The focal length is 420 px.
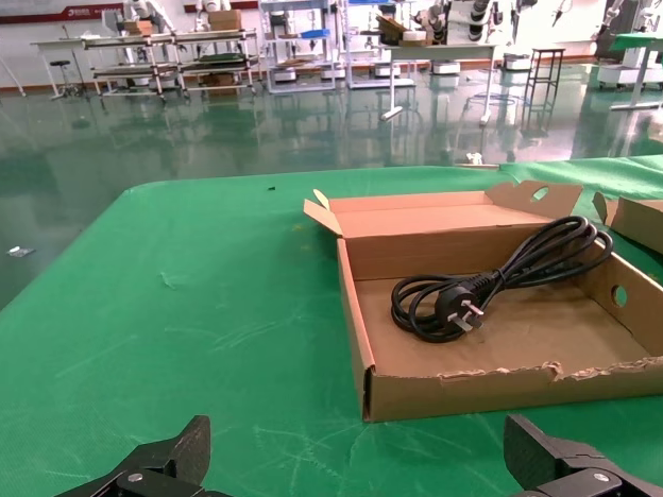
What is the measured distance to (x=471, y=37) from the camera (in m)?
2.676

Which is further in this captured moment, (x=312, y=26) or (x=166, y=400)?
(x=312, y=26)

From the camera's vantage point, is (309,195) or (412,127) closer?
(309,195)

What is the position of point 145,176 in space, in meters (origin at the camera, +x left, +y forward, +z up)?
(1.258, 2.799, 0.484)

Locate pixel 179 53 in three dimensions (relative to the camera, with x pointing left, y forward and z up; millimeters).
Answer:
(1698, 4600, 2172)

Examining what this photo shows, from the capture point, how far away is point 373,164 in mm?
2770

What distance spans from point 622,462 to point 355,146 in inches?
117.98

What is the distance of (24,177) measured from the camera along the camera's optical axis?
9.567 feet

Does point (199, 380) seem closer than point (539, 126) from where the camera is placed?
Yes

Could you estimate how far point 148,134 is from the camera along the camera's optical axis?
3.682m

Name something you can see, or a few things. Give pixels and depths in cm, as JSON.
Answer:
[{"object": "smaller box", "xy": [367, 345], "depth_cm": 28.5}]

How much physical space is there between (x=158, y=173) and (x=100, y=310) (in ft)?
8.713

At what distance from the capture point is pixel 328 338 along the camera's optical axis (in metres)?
0.378

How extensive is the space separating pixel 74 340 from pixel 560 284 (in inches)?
19.00

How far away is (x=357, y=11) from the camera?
13.801 feet

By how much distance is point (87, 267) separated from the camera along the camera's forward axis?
508 mm

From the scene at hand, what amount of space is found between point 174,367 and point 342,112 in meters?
3.868

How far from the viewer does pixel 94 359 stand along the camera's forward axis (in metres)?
0.361
